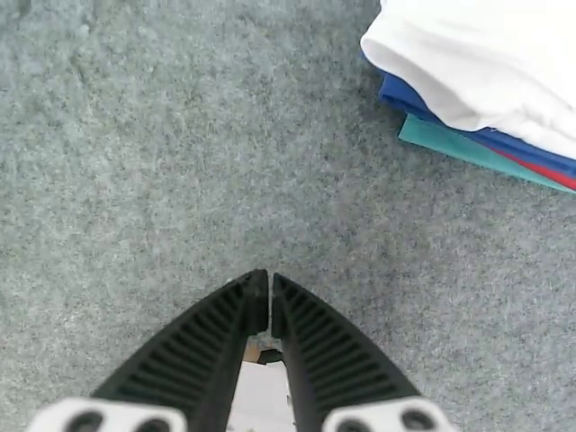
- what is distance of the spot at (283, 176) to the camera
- 22.2 cm
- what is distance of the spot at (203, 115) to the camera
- 21.5 cm
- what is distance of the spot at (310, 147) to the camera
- 22.0 cm
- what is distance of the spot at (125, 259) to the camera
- 22.6 cm
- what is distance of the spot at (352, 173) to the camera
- 22.4 cm
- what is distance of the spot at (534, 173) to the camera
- 20.3 cm
